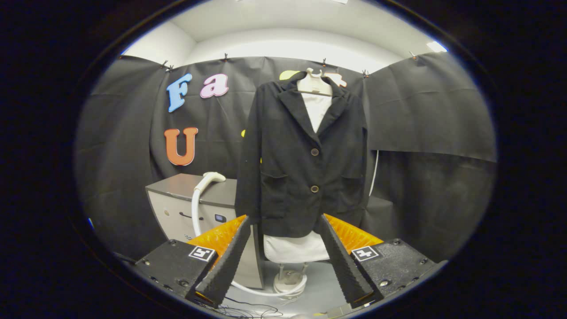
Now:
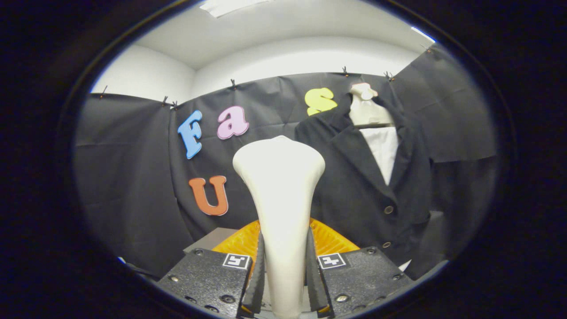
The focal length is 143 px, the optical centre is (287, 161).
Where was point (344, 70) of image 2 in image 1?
[324, 61]
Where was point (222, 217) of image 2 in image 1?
[186, 167]
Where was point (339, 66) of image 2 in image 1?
[318, 57]
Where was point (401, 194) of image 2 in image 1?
[326, 141]
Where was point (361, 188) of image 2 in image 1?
[290, 127]
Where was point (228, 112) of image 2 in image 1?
[214, 78]
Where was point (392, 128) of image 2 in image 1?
[329, 97]
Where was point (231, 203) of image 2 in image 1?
[197, 153]
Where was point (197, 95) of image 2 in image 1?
[192, 62]
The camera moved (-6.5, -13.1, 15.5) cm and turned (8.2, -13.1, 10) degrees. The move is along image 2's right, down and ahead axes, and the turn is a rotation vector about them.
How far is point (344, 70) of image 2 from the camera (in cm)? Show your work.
Same point in image 1: (324, 61)
Lens distortion: too large to triangulate
Depth ≈ 75.7 cm
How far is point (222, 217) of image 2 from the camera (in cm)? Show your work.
Same point in image 1: (186, 167)
Lens distortion: too large to triangulate
Depth ≈ 75.9 cm
